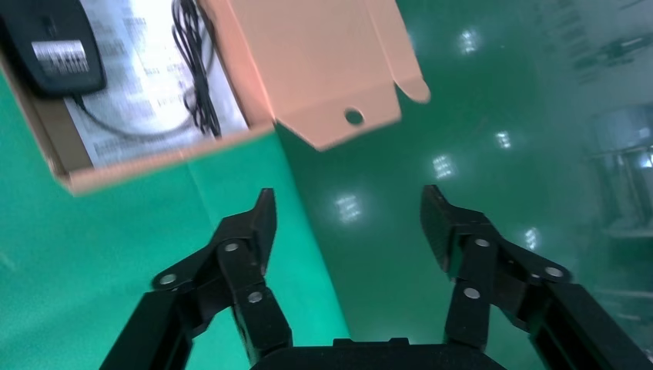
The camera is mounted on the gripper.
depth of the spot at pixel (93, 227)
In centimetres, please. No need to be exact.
29 centimetres
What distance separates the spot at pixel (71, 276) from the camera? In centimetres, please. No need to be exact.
27 centimetres
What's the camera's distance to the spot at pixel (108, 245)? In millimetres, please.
291 millimetres
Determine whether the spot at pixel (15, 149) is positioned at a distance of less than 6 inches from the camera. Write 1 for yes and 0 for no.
0
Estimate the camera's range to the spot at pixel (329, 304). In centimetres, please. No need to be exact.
41 centimetres
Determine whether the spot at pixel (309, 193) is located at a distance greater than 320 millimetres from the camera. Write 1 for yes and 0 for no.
1
